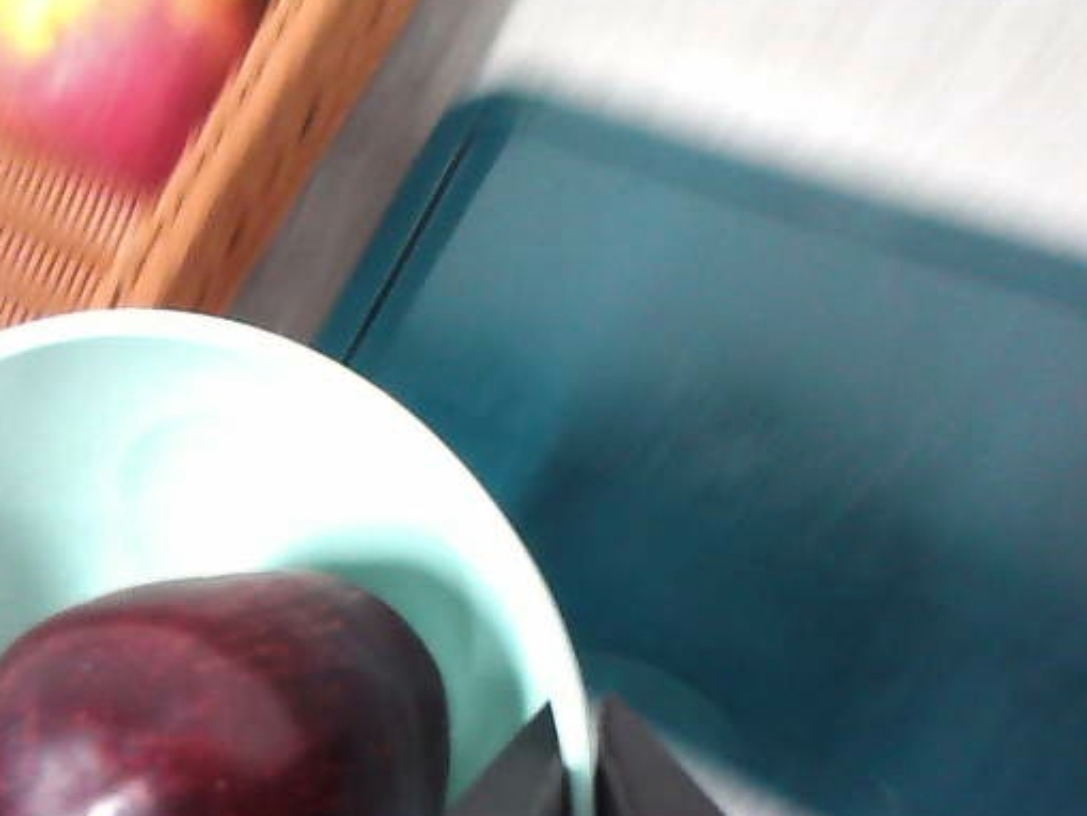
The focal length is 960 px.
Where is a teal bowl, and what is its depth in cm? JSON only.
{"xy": [80, 458], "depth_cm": 13.7}
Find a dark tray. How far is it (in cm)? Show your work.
Location: (868, 481)
Edges: (724, 756), (891, 206)
Size in pixels = √((891 − 724)² + (756 − 206)²) = 575 px
Physical size ≈ 15.5 cm
Distance = focal length × physical size / size in pixels = 960 × 15.5 / 575 = 25.9 cm
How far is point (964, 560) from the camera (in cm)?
23.8
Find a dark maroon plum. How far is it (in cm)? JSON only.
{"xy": [203, 757], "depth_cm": 10.6}
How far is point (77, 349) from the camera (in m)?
0.117
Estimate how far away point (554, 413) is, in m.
0.275
